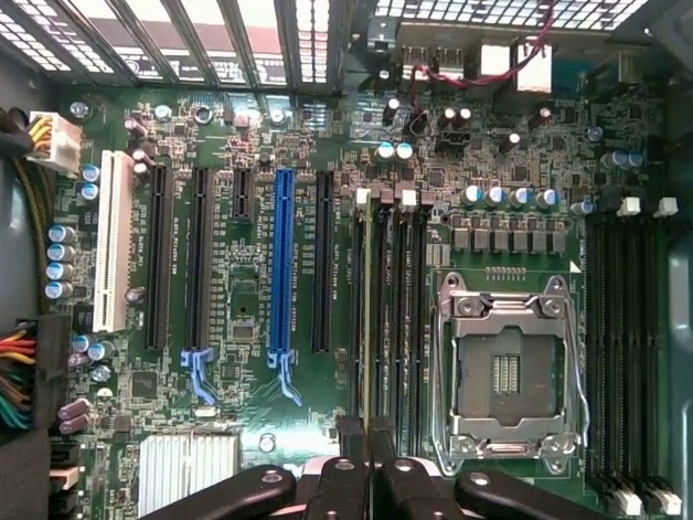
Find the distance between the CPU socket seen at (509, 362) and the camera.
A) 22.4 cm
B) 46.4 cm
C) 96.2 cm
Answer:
A
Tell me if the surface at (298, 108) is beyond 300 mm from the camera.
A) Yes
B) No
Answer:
B
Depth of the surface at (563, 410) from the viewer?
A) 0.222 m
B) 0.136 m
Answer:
A
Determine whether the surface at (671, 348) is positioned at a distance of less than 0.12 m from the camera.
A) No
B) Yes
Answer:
A
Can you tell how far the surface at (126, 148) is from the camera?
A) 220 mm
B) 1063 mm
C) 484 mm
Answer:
A
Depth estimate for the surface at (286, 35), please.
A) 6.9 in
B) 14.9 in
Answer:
A
